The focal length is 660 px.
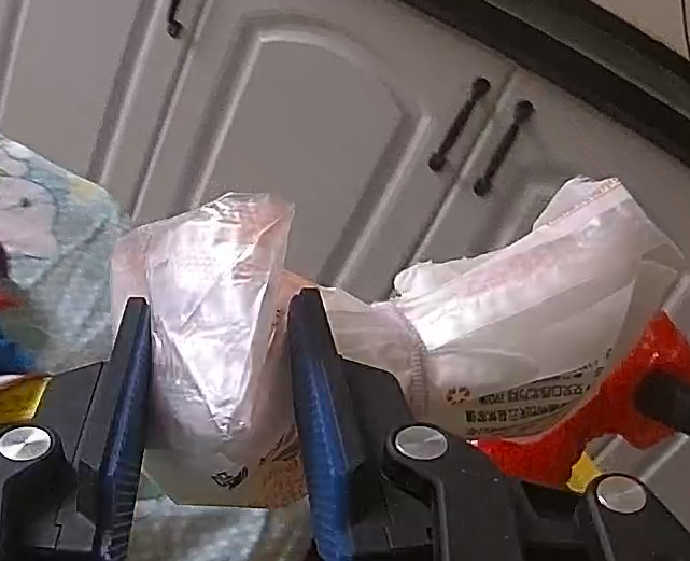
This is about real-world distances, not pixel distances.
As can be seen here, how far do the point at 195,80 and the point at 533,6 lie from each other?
49.1cm

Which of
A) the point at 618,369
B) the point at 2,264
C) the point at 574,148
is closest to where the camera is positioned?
the point at 618,369

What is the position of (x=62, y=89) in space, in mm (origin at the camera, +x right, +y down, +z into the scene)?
(-432, -289, 924)

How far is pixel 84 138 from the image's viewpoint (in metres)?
0.951

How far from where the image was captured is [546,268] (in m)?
0.161

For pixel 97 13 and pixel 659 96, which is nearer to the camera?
pixel 659 96

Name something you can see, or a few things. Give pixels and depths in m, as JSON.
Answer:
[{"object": "red bag", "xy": [613, 415], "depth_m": 0.246}, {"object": "crumpled white plastic bag", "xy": [518, 330], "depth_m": 0.155}]

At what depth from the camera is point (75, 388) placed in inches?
3.67

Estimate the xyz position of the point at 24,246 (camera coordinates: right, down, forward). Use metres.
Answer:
(-0.182, -0.016, 0.348)

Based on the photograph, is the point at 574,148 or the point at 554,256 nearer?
the point at 554,256

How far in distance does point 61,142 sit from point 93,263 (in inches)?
27.88

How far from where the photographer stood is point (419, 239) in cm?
85.0

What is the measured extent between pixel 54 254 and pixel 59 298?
0.114ft

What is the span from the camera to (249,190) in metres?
0.896

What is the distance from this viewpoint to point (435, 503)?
77mm

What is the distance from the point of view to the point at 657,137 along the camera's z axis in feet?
2.247

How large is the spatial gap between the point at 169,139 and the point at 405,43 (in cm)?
36.9

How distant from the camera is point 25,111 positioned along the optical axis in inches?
38.21
